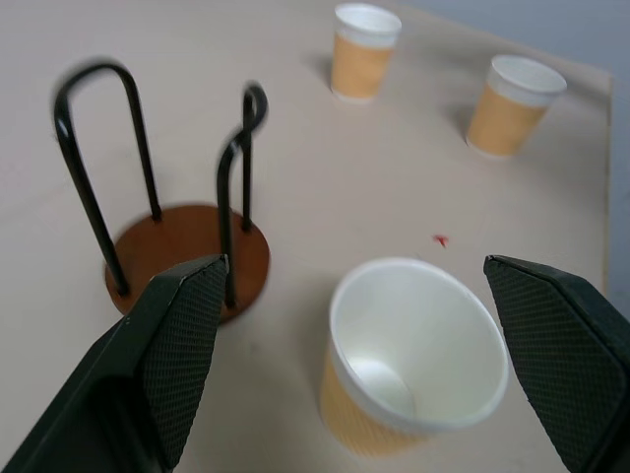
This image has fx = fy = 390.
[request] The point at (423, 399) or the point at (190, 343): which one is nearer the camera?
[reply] The closer one is the point at (190, 343).
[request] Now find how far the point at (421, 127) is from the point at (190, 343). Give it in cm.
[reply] About 40.6 cm.
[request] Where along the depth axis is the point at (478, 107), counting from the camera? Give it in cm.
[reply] The point at (478, 107) sits about 39.0 cm away.
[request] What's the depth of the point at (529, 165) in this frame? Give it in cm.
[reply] Maybe 40.5 cm.
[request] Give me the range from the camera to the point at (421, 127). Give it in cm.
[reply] That's 42.9 cm.
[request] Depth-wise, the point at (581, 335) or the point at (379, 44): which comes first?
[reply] I'd say the point at (581, 335).
